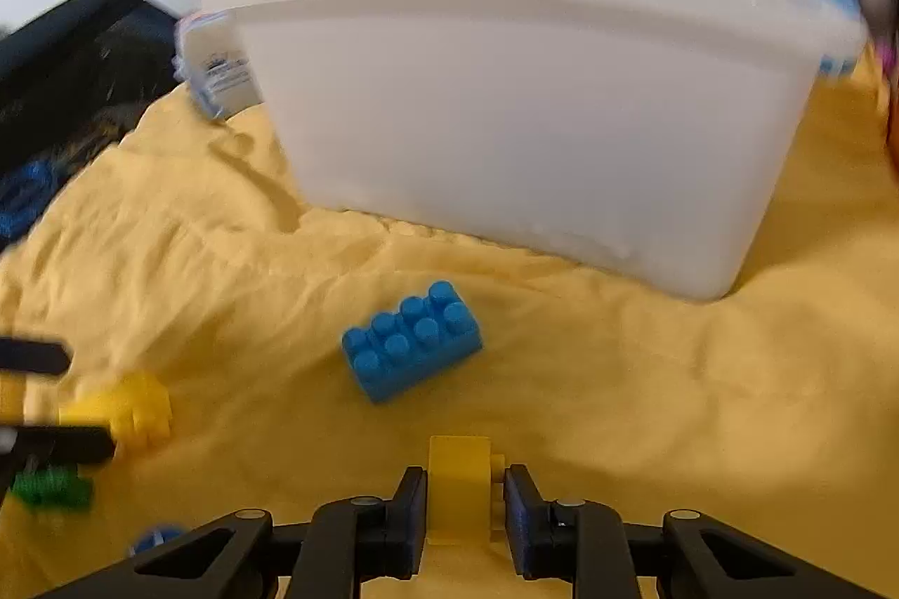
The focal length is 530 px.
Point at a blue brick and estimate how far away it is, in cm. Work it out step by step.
Location: (412, 343)
Endpoints: (352, 373), (468, 310)
Apparent span = √((468 - 352)² + (373 - 310)²) = 132 px
Actual span ≈ 4.8 cm
Depth = focal length · actual span / apparent span = 530 · 4.8 / 132 = 19.3 cm
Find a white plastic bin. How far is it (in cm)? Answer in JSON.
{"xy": [528, 111], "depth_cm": 17.7}
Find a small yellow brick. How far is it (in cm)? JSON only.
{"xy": [461, 490], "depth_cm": 13.2}
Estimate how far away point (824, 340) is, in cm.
18.9
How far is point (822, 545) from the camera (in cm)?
14.2
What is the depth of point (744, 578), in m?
0.072
